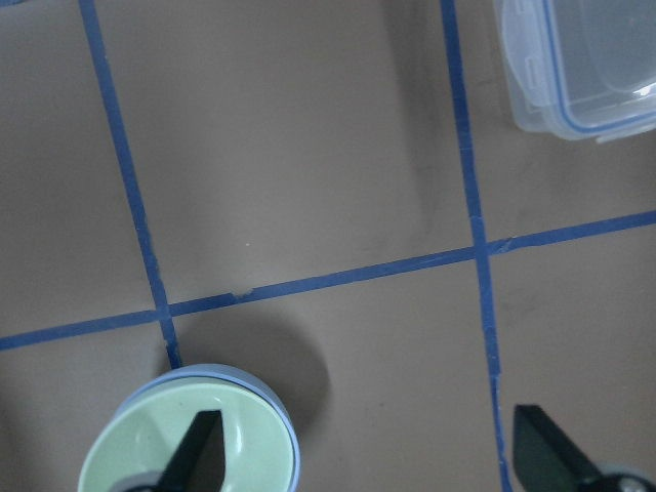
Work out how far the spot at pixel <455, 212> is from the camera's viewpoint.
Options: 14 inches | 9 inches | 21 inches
14 inches
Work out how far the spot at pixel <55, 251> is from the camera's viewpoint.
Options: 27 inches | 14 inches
14 inches
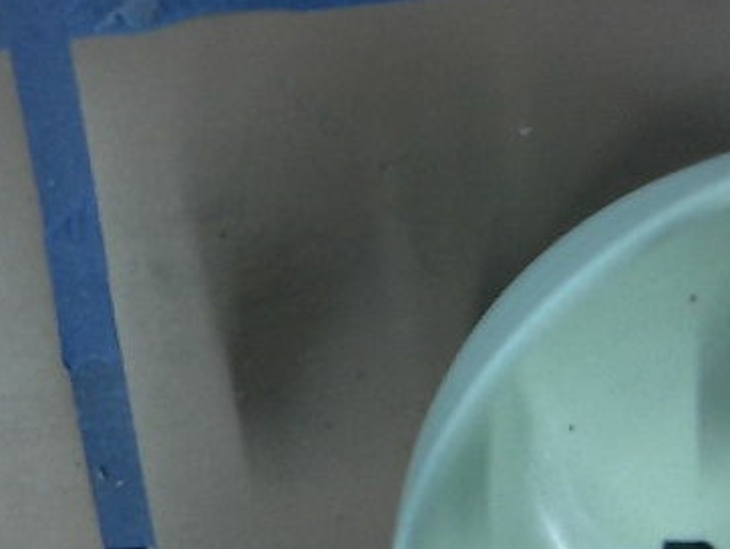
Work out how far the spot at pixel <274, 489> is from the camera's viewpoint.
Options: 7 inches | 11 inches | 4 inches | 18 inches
7 inches
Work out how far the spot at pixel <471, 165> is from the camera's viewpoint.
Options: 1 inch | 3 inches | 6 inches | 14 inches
6 inches
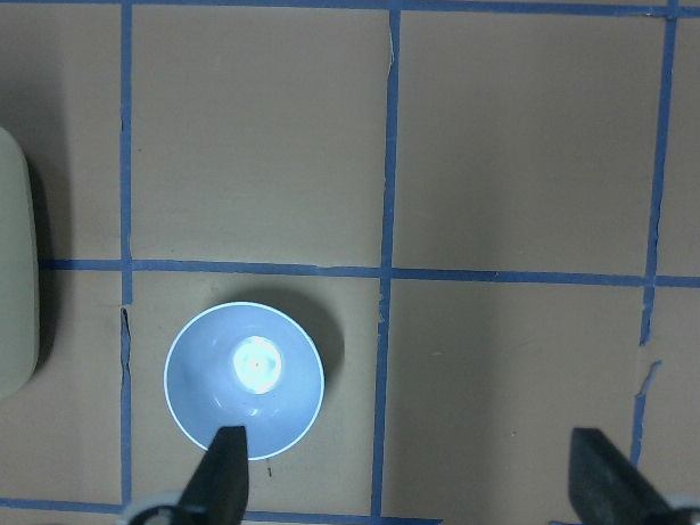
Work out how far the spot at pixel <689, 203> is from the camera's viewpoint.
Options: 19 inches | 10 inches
19 inches
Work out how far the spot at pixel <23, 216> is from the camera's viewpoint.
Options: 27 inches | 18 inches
18 inches
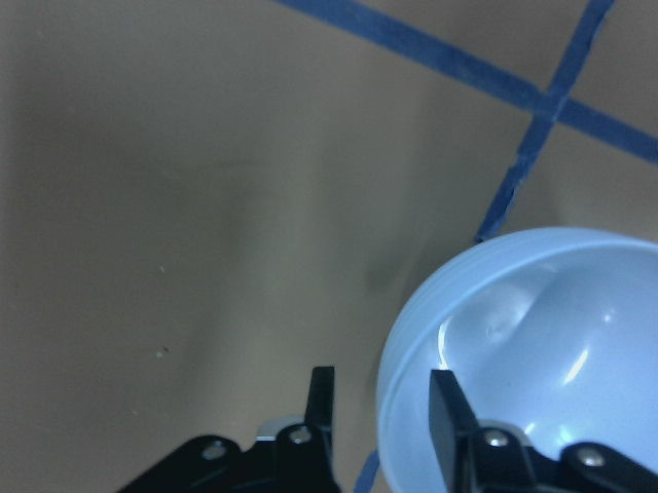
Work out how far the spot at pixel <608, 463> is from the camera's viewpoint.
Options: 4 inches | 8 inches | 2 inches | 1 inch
4 inches
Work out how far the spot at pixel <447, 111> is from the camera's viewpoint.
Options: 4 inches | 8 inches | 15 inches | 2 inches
8 inches
